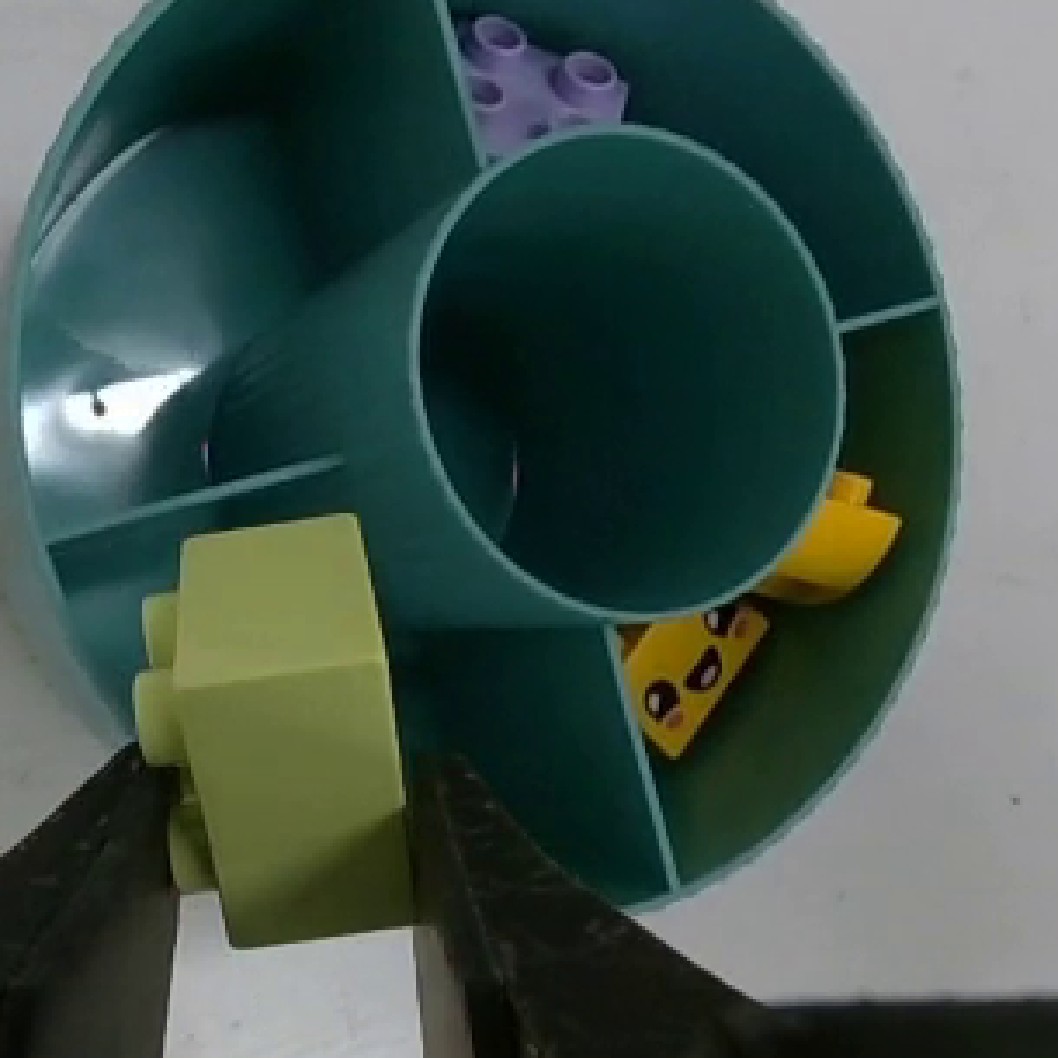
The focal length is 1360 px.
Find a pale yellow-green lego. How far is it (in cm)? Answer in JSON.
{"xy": [258, 695], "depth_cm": 12.4}
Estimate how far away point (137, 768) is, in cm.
13.3
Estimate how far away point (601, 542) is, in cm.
22.3
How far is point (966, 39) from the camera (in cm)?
33.5
